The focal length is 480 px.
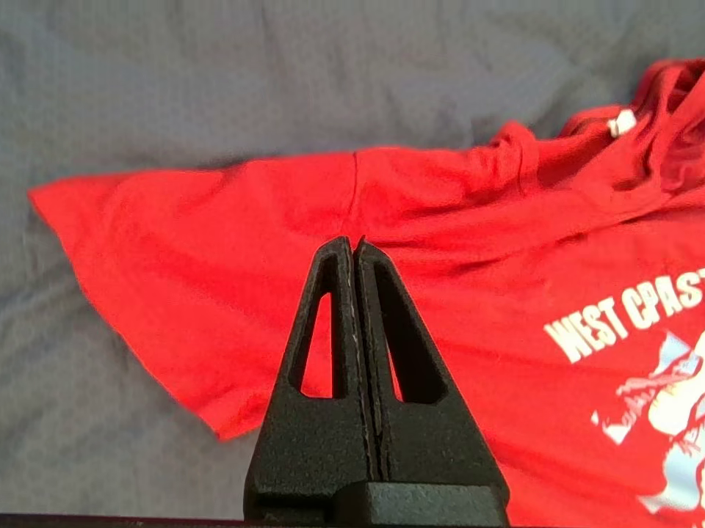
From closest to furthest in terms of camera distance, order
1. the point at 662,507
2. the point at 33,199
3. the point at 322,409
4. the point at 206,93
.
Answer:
the point at 322,409
the point at 33,199
the point at 206,93
the point at 662,507

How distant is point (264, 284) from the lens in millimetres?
236

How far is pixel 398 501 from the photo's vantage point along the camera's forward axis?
0.065 metres

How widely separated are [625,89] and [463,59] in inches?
4.99

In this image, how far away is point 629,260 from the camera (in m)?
0.323

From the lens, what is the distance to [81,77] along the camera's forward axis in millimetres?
235

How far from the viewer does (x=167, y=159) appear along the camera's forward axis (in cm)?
24.2

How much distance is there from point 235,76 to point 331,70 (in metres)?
0.057

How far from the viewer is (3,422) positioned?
0.196 meters

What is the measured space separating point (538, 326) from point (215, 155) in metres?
0.208

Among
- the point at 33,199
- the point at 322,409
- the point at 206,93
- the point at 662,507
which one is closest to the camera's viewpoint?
the point at 322,409

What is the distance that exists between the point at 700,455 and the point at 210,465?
0.294 meters

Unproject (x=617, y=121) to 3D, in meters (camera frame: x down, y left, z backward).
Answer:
(-0.092, -0.169, -0.325)

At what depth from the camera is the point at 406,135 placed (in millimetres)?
290

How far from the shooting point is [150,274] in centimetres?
21.9

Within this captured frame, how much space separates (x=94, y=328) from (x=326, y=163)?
0.143 meters

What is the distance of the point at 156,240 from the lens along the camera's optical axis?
0.726 ft

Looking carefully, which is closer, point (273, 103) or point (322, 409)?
point (322, 409)

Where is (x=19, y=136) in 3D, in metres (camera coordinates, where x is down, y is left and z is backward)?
(-0.063, 0.163, -0.220)

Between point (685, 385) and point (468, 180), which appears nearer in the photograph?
point (468, 180)

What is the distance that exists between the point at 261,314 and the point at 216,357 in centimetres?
3.0

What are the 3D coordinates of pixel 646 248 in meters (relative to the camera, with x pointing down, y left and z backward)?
(-0.010, -0.190, -0.329)

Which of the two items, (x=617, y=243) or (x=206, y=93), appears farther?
(x=617, y=243)
